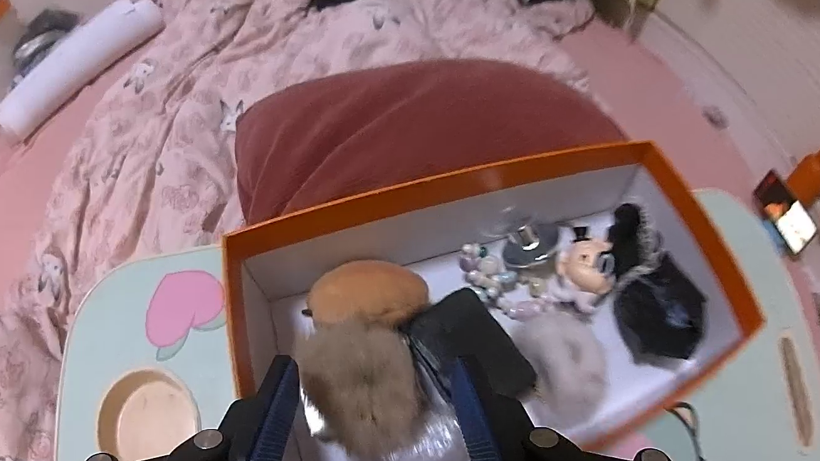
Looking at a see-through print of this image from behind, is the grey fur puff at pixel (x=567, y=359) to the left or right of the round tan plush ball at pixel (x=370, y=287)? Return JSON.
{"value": "left"}
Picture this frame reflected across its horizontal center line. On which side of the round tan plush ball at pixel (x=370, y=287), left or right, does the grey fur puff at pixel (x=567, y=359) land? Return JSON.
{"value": "right"}
